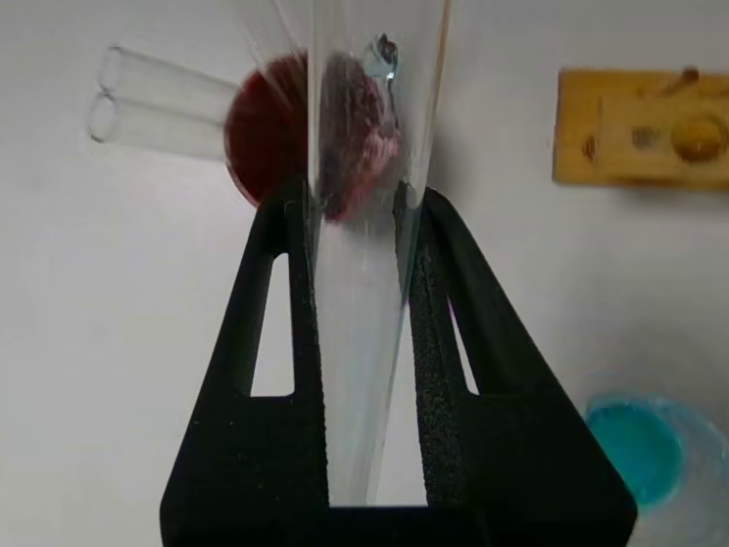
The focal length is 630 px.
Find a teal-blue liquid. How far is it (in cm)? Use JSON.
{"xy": [639, 441], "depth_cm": 35.0}
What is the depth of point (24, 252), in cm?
43.0
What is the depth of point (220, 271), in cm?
40.3
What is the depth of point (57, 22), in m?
0.429
